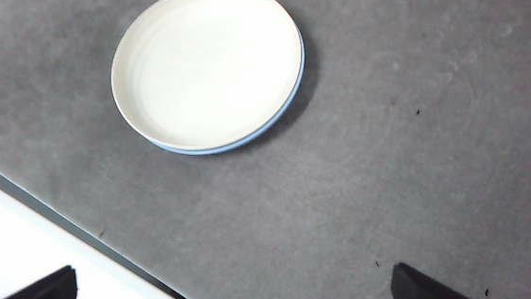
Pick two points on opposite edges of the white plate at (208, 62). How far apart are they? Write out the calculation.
Actual size ≈ 20.1 cm
Edge pixels: (127, 122), (288, 14)
Apparent size = √((288 - 127)² + (122 - 14)²) = 194 px
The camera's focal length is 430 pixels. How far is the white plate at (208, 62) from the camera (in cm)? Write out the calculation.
Depth = focal length · actual size / apparent size = 430 · 20.1 / 194 = 44.6 cm
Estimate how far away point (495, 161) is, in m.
0.37
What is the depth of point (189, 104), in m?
0.46
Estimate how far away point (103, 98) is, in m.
0.51
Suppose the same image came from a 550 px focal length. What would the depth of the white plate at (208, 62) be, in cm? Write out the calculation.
Depth = focal length · actual size / apparent size = 550 · 20.1 / 194 = 57.0 cm
